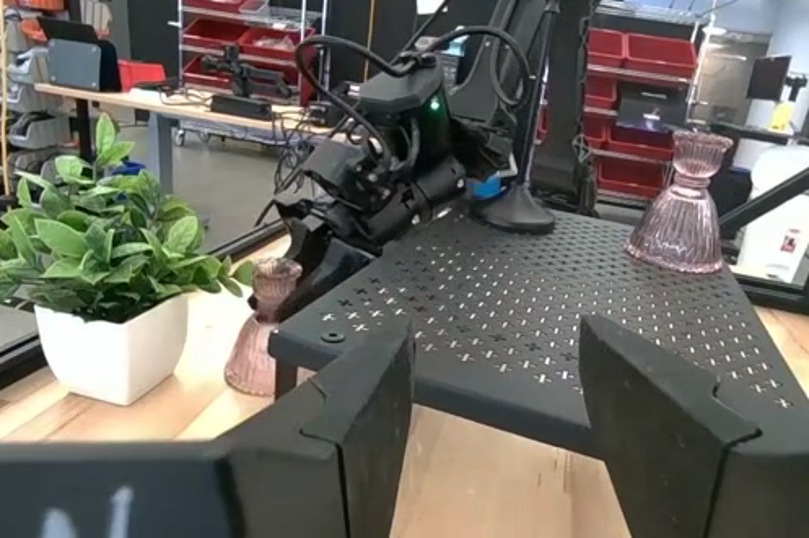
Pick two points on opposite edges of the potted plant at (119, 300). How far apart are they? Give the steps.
Real size: about 13.6 cm
Endpoints: (15, 208), (179, 354)
Size in pixels = sqrt((179 - 15)^2 + (354 - 208)^2) = 220 px
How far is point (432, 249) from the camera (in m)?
0.330
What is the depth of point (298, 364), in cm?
20.4
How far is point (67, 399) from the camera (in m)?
0.349
